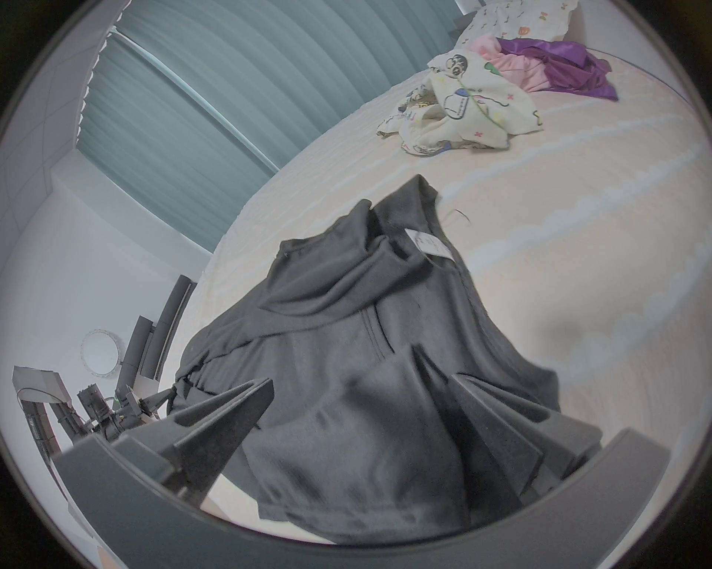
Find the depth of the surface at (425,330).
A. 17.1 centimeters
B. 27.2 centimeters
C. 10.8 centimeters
C.
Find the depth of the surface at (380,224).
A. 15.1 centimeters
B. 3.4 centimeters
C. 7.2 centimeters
A.
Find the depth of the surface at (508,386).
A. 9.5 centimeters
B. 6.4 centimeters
B.
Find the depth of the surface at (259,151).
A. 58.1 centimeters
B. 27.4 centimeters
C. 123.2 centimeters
C.
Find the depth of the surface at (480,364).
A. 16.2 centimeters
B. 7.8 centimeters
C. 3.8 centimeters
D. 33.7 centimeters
B.
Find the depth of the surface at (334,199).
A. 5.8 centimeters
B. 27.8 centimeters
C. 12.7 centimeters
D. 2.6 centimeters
B.
